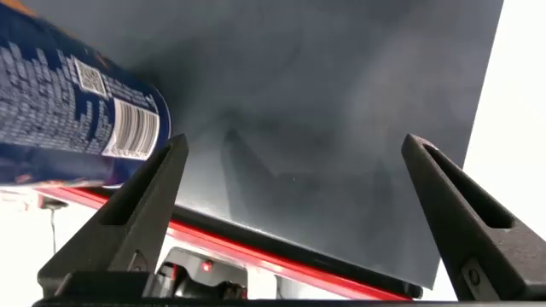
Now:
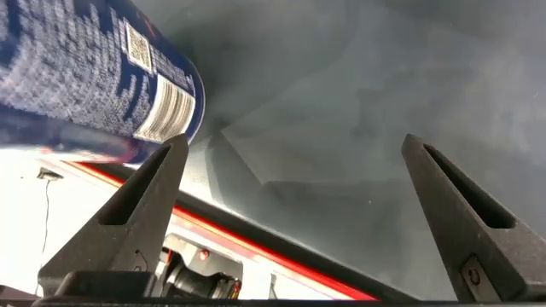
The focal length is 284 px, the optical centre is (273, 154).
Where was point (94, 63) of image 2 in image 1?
[48, 96]
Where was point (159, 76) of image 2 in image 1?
[115, 99]
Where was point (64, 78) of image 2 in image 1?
[22, 111]
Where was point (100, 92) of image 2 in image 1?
[59, 119]
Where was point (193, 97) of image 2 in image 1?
[156, 114]
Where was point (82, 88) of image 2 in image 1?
[41, 117]
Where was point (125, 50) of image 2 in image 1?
[77, 82]
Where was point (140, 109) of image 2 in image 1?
[102, 130]
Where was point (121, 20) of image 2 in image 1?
[69, 58]
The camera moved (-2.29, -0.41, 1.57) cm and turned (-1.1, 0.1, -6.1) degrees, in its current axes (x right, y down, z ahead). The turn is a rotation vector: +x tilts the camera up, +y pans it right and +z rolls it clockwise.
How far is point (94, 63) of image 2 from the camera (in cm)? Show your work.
In image 1: (48, 96)
Lens distortion: small
Corrected for the turn = (48, 96) rotated by (1.1, -0.1, 6.1) degrees = (54, 66)
Disparity in x = 54 − 94 = -40 px
Pixels from centre = 54 − 273 = -219 px
Depth = (focal length × move right − pixels from centre × move ahead) / disparity = (284 × (-2.29) − (-219) × 1.57) / (-40) = (-650.36 − (-343.83)) / (-40) = -306.53 / (-40) = 7.7 cm
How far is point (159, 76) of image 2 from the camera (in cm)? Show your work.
In image 1: (115, 99)
Lens distortion: small
Corrected for the turn = (115, 99) rotated by (1.1, -0.1, 6.1) degrees = (121, 77)
Disparity in x = 121 − 159 = -38 px
Pixels from centre = 121 − 273 = -152 px
Depth = (focal length × move right − pixels from centre × move ahead) / disparity = (284 × (-2.29) − (-152) × 1.57) / (-38) = (-650.36 − (-238.64)) / (-38) = -411.72 / (-38) = 10.8 cm
